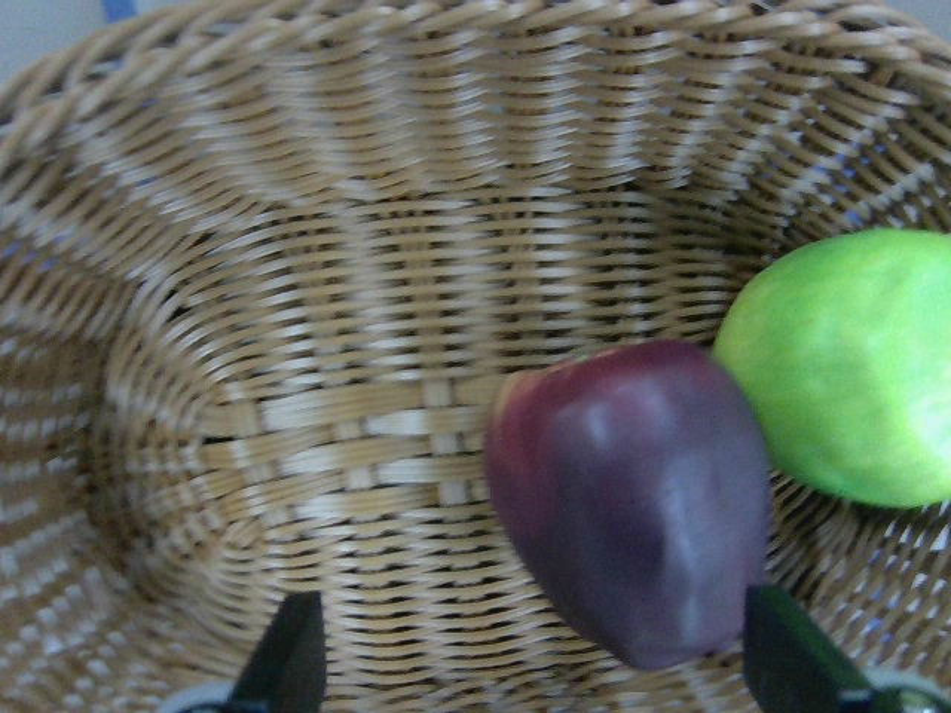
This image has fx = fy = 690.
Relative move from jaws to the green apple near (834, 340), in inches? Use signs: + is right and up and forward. [+3.3, +2.3, +1.3]
